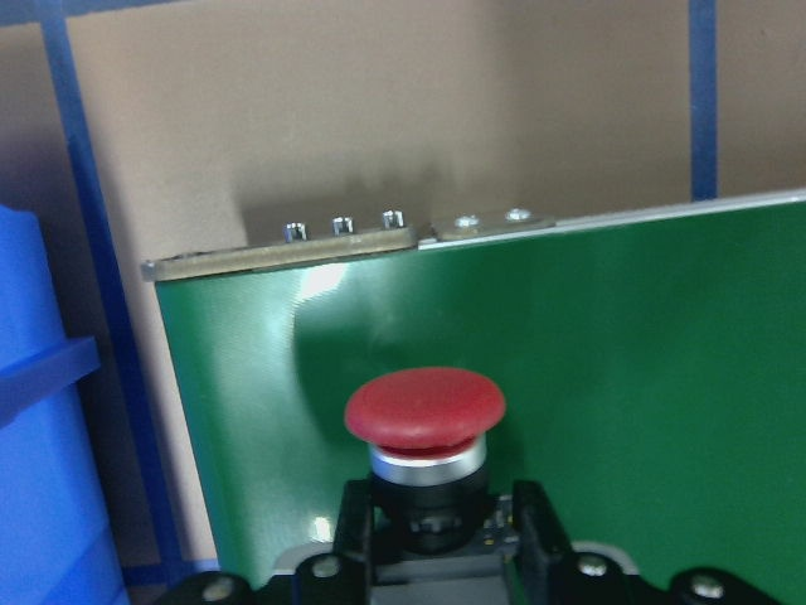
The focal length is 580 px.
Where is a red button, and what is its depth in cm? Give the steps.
Location: (421, 409)
Edge pixels: (345, 410), (503, 410)
Size in pixels = 503 - 345 = 158 px
Physical size ≈ 3.9 cm
Distance from the camera = focal length * physical size / size in pixels = 580 * 3.9 / 158 = 14.3 cm
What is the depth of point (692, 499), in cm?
18.0
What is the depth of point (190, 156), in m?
0.23
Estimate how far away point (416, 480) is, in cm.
13.3
